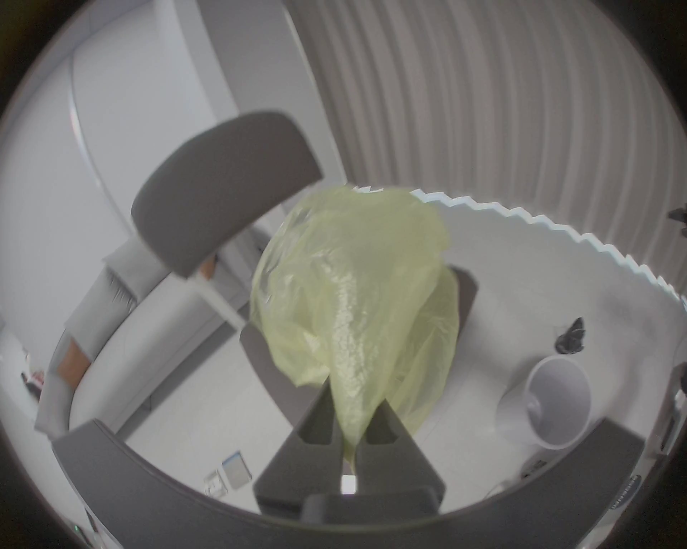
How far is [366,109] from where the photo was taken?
1261 millimetres

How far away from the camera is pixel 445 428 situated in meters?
0.43

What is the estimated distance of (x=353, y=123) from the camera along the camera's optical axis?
1443 millimetres

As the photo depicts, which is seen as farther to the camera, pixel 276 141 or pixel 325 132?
pixel 325 132

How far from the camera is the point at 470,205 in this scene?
1218 mm

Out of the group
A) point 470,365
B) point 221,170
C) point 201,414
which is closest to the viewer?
point 221,170

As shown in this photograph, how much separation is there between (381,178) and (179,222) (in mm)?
1800

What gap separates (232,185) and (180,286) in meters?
0.77

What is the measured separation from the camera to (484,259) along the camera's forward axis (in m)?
0.84

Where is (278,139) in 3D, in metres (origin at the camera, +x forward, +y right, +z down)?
(0.316, -0.138, -0.280)

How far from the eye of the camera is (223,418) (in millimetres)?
616

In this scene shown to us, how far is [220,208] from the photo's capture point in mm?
286

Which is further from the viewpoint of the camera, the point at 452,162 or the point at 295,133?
the point at 452,162

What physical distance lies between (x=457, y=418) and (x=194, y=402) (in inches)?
47.78

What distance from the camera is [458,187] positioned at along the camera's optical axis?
3.997 feet

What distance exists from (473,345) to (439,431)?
0.33 meters

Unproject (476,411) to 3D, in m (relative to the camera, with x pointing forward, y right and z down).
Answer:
(0.429, 0.419, 0.434)

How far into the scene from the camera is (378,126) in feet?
4.25

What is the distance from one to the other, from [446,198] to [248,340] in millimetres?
1650

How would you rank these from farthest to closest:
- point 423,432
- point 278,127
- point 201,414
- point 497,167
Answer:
point 497,167, point 201,414, point 423,432, point 278,127

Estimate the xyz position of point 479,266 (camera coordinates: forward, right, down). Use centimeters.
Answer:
(81.4, 68.2, -4.5)

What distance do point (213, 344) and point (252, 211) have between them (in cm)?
104.9

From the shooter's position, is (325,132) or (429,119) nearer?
(429,119)
